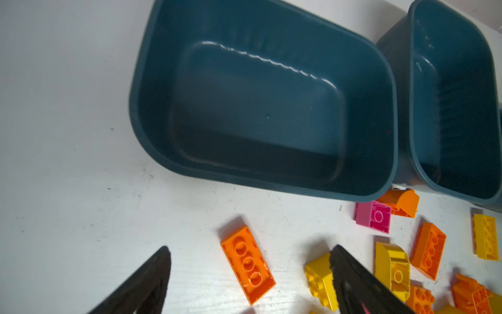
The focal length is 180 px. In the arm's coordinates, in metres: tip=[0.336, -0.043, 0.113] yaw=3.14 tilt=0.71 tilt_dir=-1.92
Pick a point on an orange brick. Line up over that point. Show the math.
Orange brick: pixel (239, 246)
Where the gripper would land: (222, 222)
Error right in the picture: about 0.017 m
Error up in the picture: about -0.021 m
Picture right, in the arm's axes = (cos(yaw), sin(yaw)) = (cos(3.14), sin(3.14)) = (-1.000, 0.002)
Picture up, in the arm's axes = (-sin(yaw), cos(yaw)) = (-0.002, -1.000)
Move = error right * picture right + error up * picture up = 0.017 * (-1.000, 0.002) + (-0.021) * (-0.002, -1.000) = (-0.017, 0.021) m
New position = tip + move = (0.336, -0.043) + (-0.017, 0.021) = (0.319, -0.022) m
Distance to move = sqrt((-0.017)^2 + 0.021^2) = 0.027 m
Lined up to begin with (within 0.02 m)? 0.027 >= 0.02, so no
